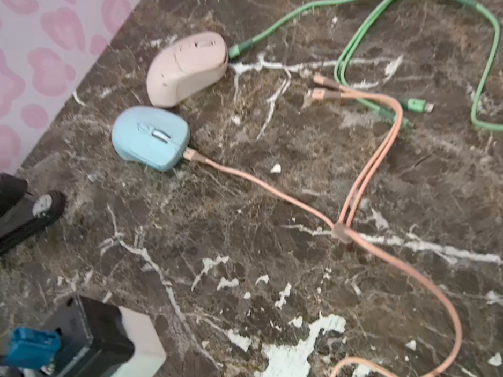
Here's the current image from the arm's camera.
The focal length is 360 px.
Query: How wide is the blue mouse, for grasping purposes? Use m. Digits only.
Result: 0.058
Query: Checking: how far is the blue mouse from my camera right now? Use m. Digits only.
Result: 0.374
